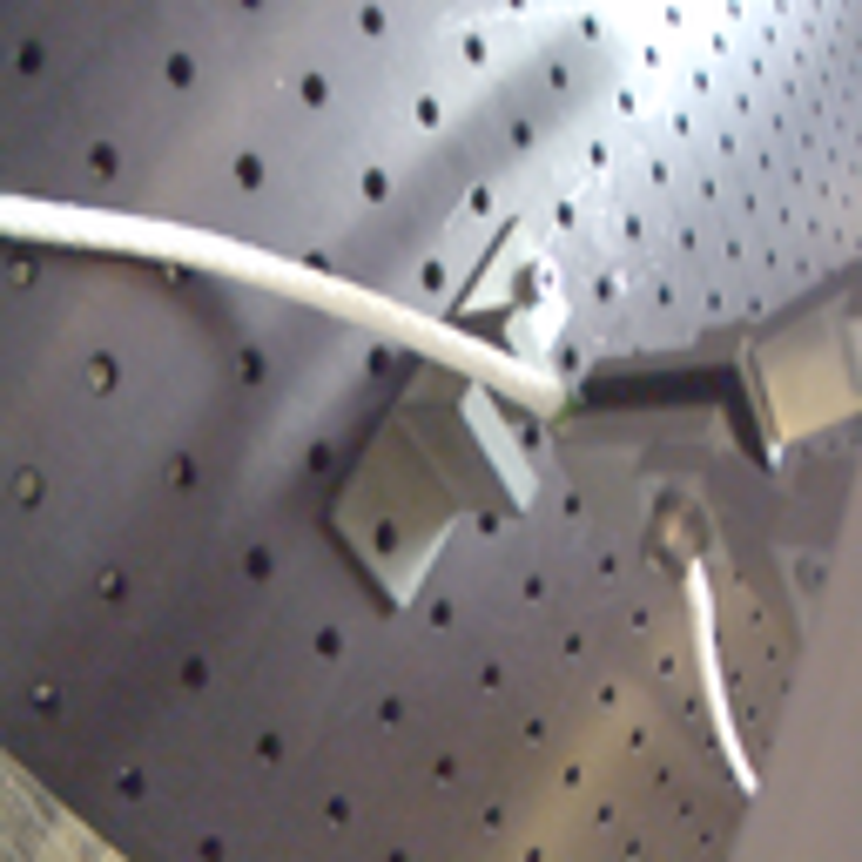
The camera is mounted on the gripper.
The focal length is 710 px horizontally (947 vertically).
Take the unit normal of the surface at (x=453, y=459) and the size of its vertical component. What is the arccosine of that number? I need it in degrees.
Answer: Around 88 degrees
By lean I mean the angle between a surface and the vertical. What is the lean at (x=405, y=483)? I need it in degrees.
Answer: Around 88 degrees
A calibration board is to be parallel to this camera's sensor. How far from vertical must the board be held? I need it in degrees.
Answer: Around 55 degrees
